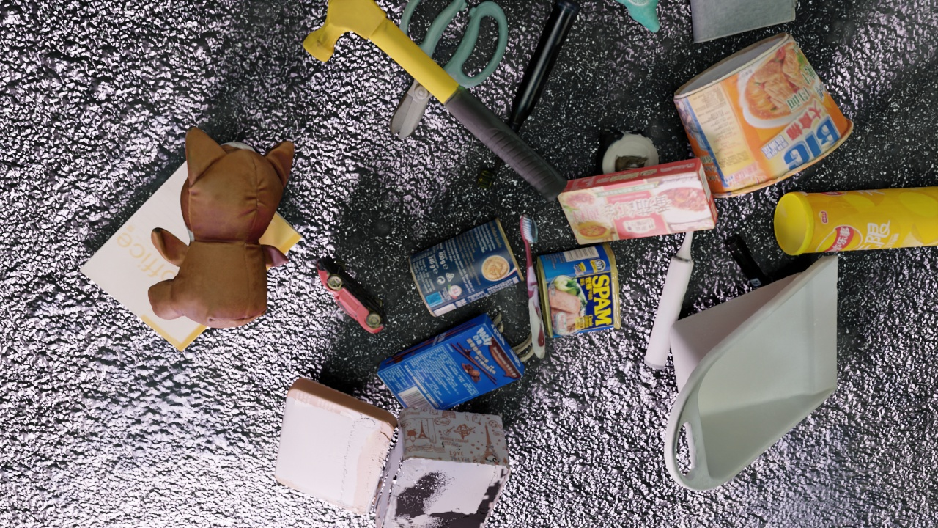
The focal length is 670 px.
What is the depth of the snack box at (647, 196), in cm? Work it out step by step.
Edges: (565, 216), (710, 193)
Actual size across the line of sight ≈ 15.5 cm
Size in the image = √((710 - 565)² + (216 - 193)²) = 147 px
Distance from the camera = focal length × actual size / size in the image = 670 × 15.5 / 147 = 70.6 cm
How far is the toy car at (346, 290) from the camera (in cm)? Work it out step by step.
Edges: (317, 262), (382, 328)
Actual size across the line of sight ≈ 10.5 cm
Size in the image = √((382 - 317)² + (328 - 262)²) = 93 px
Distance from the camera = focal length × actual size / size in the image = 670 × 10.5 / 93 = 75.6 cm
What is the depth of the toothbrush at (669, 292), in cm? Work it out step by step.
Edges: (690, 231), (653, 368)
Actual size across the line of sight ≈ 16.9 cm
Size in the image = √((690 - 653)² + (368 - 231)²) = 142 px
Distance from the camera = focal length × actual size / size in the image = 670 × 16.9 / 142 = 79.7 cm
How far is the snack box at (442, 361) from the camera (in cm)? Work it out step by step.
Edges: (394, 395), (508, 343)
Actual size across the line of sight ≈ 14.8 cm
Size in the image = √((508 - 394)² + (395 - 343)²) = 125 px
Distance from the camera = focal length × actual size / size in the image = 670 × 14.8 / 125 = 79.3 cm
